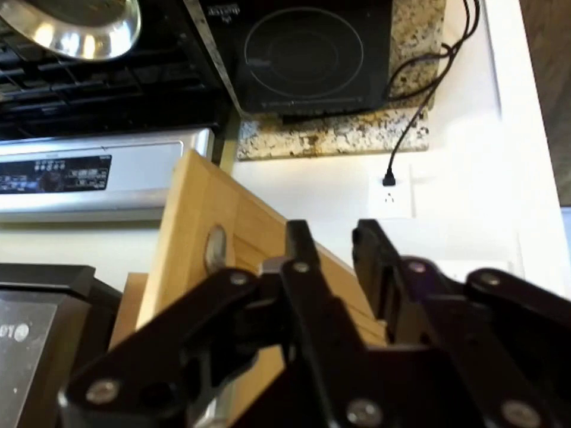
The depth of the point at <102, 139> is 36 inches.
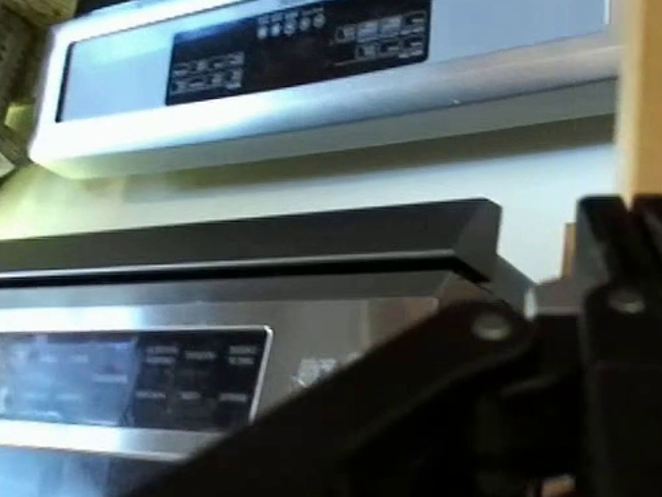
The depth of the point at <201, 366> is 19 inches.
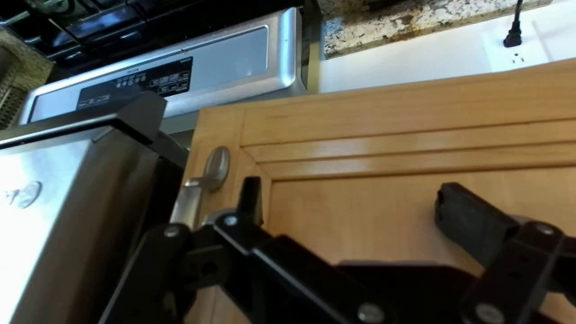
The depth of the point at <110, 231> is 7 inches.
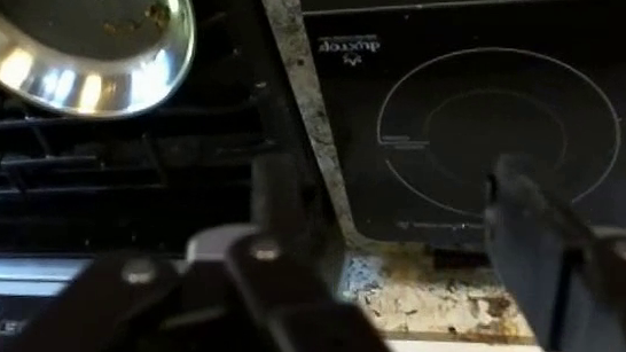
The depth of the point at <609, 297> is 5 inches.
